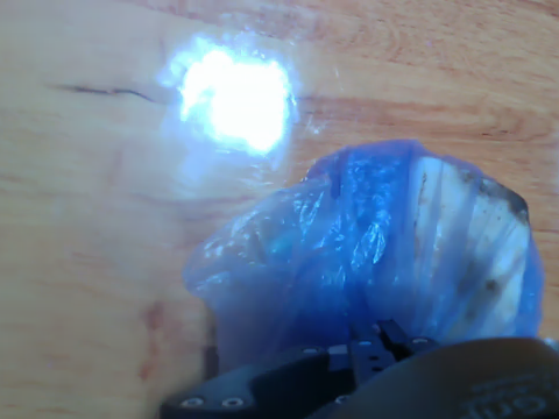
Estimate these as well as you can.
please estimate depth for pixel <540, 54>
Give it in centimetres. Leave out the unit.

35.3

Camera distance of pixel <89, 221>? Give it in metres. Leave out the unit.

0.334

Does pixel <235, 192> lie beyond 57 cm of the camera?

no

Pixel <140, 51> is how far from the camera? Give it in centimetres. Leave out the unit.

33.2

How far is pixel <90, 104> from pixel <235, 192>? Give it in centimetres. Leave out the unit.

10.5

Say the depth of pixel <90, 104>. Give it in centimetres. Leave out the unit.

33.1

